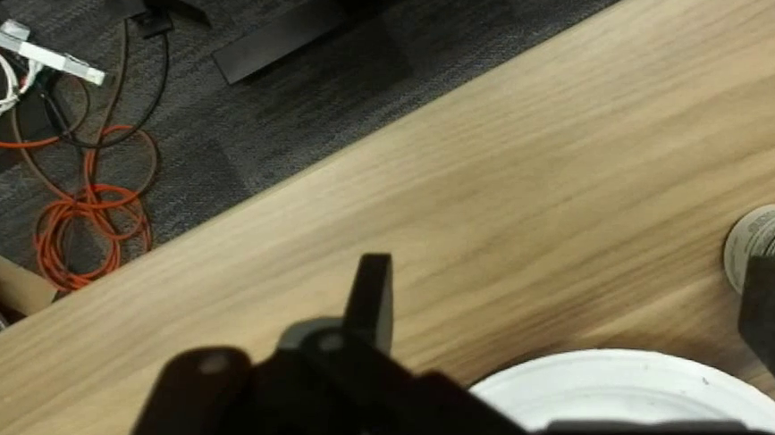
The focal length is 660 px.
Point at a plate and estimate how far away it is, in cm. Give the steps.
Location: (604, 385)
Edges: (475, 384), (772, 400)
Size in pixels = sqrt((772 - 475)**2 + (400 - 384)**2) = 297 px
Physical size ~ 12.4 cm
Depth = focal length * physical size / size in pixels = 660 * 12.4 / 297 = 27.6 cm
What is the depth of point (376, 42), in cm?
133.4
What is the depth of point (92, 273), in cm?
137.6
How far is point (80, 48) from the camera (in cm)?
132.7
